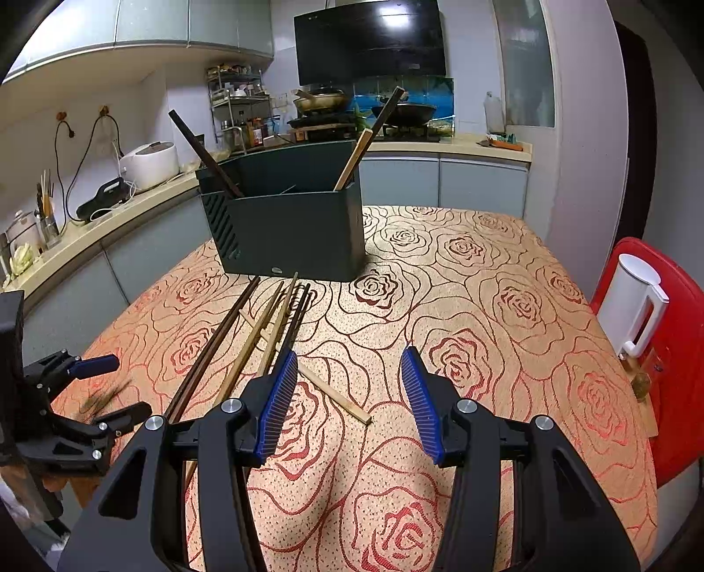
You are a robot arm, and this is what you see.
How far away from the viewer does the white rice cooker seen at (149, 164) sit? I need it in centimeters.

82.2

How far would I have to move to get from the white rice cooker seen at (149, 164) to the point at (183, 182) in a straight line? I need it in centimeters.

34.1

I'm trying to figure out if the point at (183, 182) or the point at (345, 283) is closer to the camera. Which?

point at (345, 283)

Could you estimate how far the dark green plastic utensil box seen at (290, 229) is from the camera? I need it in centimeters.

31.0

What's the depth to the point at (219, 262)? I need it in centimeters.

41.9

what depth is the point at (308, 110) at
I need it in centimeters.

114.4

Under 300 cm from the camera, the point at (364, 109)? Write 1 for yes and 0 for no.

1

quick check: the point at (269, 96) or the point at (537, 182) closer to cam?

point at (537, 182)

